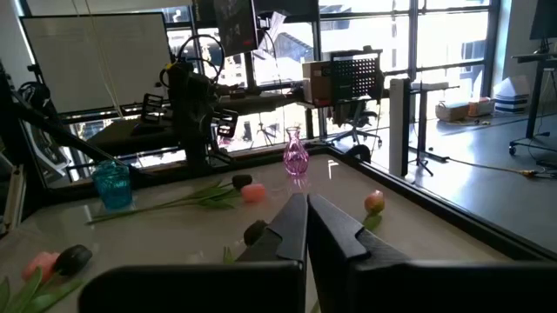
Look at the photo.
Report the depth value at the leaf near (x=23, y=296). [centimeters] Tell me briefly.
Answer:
Roughly 34.9 centimetres from the viewpoint.
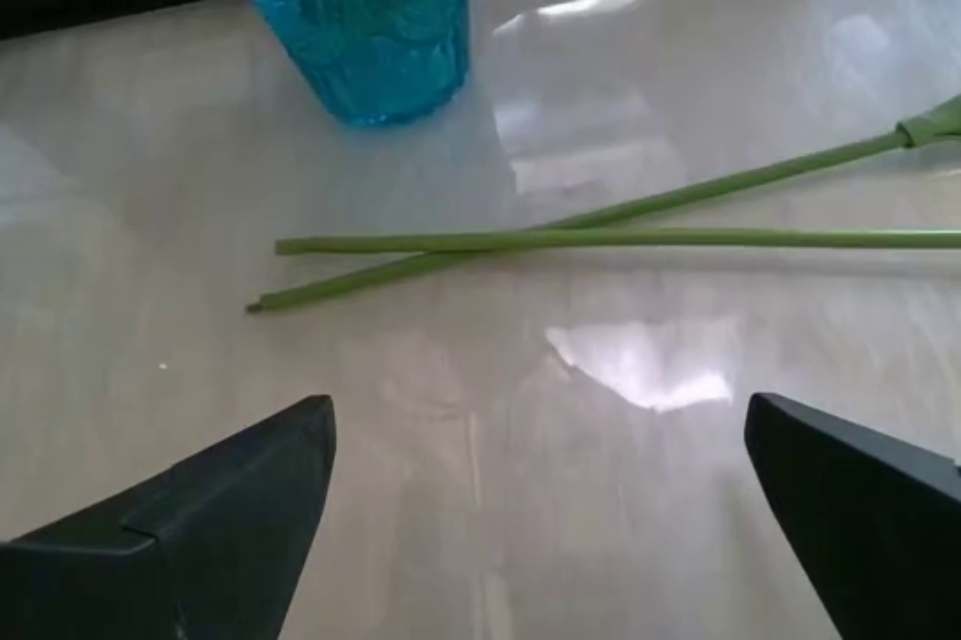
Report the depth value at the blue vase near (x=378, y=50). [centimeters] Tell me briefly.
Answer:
Roughly 15.3 centimetres from the viewpoint.
